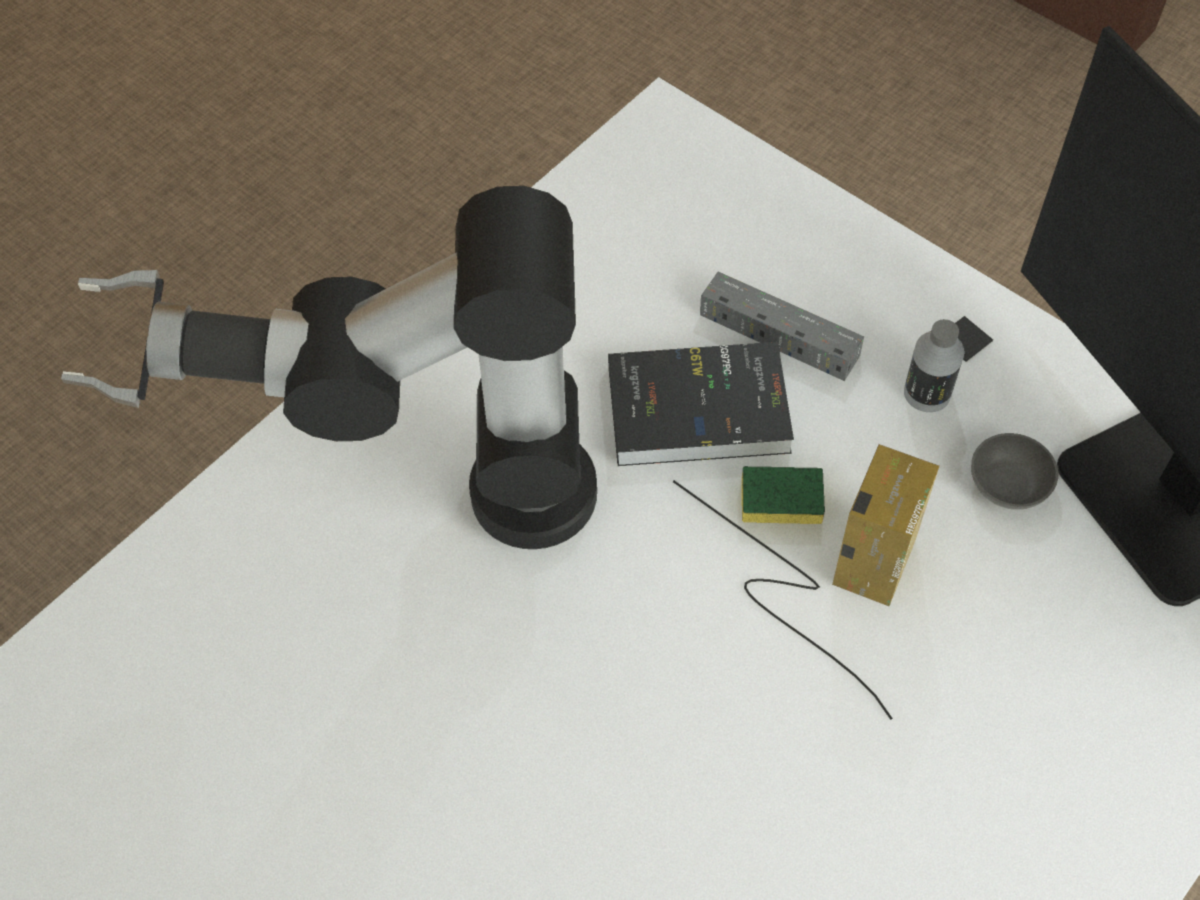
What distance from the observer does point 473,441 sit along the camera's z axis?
1807 millimetres

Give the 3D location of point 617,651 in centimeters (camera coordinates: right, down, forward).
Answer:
(1.9, 21.6, 166.4)

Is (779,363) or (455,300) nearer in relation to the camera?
(455,300)

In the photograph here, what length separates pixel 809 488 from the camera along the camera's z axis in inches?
68.22

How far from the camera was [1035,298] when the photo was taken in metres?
2.759

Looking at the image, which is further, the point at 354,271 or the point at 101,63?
the point at 101,63

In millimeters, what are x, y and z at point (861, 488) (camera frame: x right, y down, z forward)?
(266, 39, 1579)

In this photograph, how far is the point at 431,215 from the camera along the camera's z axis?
2885 millimetres

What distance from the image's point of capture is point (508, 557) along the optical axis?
1726mm

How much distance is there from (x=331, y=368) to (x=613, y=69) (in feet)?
5.905

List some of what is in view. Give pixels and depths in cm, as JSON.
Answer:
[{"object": "box", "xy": [884, 524], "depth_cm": 155.7}]

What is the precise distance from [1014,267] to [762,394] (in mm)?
1174

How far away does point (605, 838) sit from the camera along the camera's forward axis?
1557 mm

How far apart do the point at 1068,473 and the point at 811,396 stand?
304 mm

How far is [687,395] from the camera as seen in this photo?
1798mm

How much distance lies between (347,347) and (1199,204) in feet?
2.676

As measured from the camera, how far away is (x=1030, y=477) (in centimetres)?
176.3
